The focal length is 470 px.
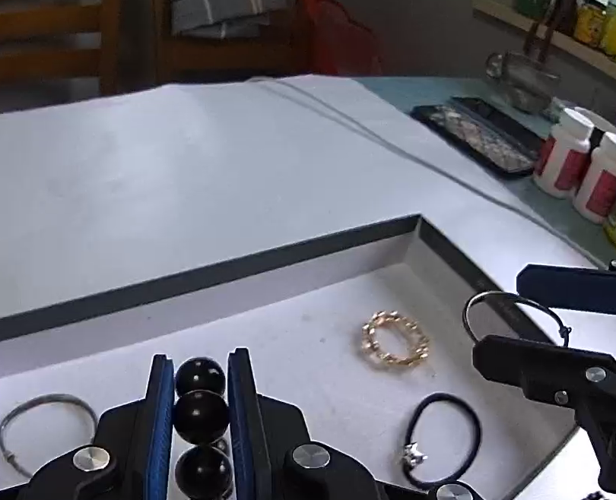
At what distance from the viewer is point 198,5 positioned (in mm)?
978

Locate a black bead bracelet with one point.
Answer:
[201,421]

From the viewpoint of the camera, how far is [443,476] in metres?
0.206

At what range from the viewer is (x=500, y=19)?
2.999ft

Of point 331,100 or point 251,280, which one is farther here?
point 331,100

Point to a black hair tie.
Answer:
(443, 440)

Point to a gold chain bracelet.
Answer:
[395, 339]

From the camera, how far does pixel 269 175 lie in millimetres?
388

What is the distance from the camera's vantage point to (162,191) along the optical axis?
344 millimetres

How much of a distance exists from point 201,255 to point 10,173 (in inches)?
7.48

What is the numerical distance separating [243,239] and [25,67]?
37.14 inches

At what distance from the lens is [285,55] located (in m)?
1.156

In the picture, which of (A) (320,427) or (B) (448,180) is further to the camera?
(B) (448,180)

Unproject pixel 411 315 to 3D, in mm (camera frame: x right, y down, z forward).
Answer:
(66, 41, 289)

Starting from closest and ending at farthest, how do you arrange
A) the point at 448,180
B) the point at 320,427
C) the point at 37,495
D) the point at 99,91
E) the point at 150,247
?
the point at 37,495
the point at 320,427
the point at 150,247
the point at 448,180
the point at 99,91

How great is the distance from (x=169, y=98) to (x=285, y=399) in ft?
1.253

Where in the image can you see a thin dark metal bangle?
[477,307]

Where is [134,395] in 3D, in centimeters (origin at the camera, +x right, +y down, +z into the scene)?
(-8.1, 7.1, 20.6)

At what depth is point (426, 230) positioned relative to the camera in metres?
0.306

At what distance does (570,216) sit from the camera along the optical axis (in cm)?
45.9

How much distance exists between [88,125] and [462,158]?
0.396 m

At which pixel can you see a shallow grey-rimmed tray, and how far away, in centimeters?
[173,288], 22.4 centimeters

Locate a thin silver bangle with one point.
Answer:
(44, 425)
